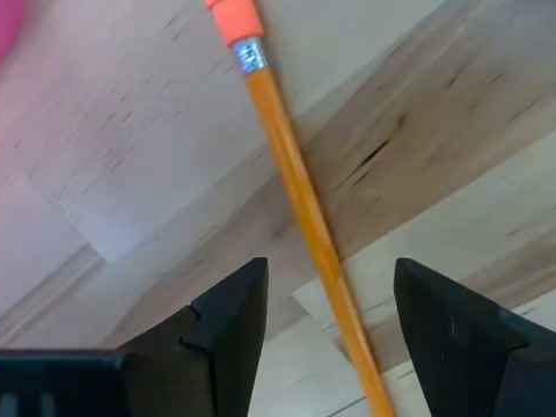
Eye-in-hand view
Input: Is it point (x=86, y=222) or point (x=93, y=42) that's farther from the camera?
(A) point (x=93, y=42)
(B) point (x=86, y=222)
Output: B
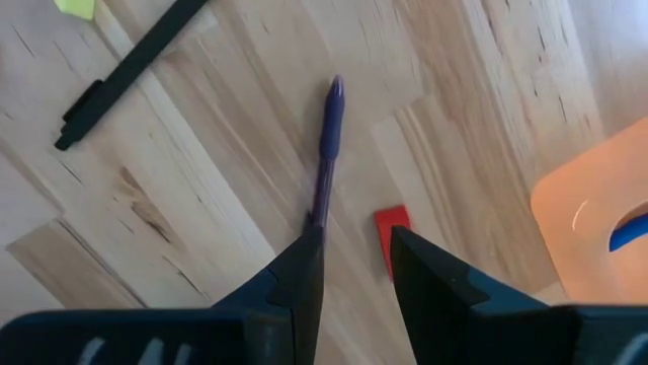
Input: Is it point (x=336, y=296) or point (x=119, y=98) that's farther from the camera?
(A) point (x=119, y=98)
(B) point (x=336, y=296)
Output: B
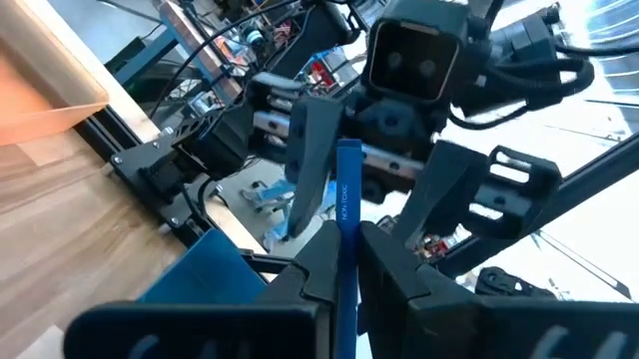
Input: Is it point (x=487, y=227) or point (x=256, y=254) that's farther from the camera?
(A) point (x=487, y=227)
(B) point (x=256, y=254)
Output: B
